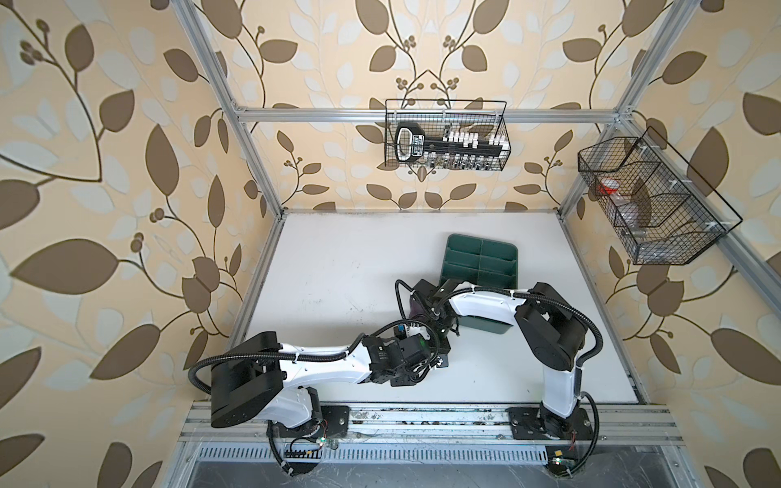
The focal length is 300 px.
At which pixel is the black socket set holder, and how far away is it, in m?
(456, 150), 0.846 m
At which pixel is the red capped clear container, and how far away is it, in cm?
(607, 186), 82.1 cm
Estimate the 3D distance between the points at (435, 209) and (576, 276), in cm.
57.6
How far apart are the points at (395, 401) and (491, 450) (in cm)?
25.6
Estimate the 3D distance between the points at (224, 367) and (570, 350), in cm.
55.1
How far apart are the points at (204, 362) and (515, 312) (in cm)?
48.2
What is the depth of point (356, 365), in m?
0.541
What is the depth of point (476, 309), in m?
0.602
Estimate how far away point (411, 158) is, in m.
0.886
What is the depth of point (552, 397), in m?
0.617
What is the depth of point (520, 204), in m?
1.242
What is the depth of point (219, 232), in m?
0.885
